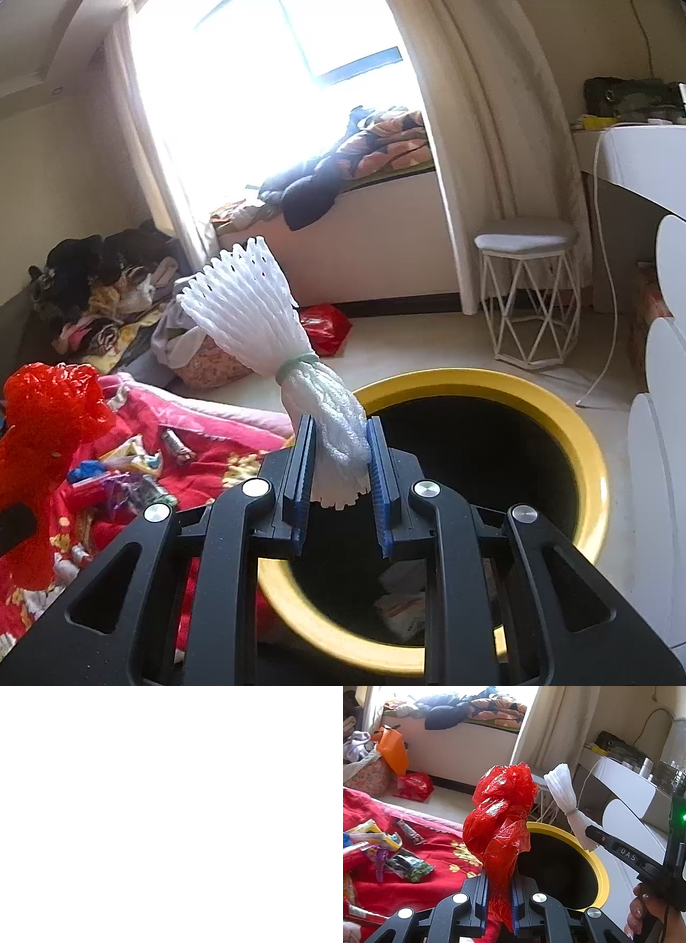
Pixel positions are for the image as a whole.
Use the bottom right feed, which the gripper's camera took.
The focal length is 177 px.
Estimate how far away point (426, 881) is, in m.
0.242
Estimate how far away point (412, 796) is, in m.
1.318
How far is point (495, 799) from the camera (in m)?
0.118
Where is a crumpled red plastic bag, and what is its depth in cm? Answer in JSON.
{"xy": [501, 824], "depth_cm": 10.6}
